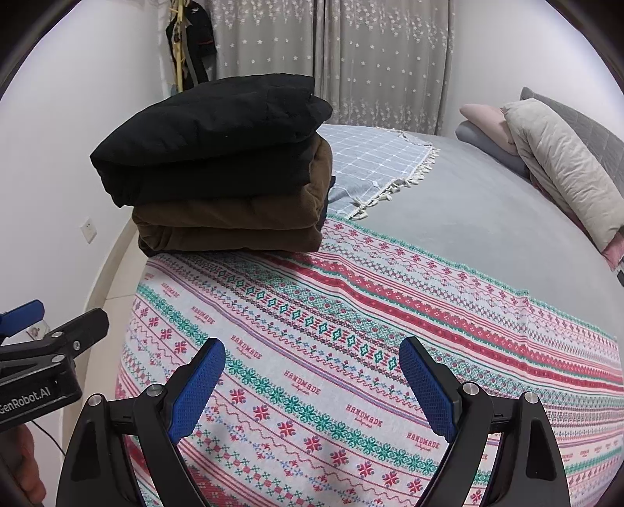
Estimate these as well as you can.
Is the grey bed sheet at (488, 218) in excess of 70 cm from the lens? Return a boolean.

False

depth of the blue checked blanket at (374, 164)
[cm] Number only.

64.3

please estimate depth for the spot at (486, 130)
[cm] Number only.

99.2

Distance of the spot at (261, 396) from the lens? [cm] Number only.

22.4

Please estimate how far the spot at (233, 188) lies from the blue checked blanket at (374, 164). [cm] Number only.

53.8

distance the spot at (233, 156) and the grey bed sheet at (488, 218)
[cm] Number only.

56.4

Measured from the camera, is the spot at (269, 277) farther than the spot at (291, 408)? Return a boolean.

True

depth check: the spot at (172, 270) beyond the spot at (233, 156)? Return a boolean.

True

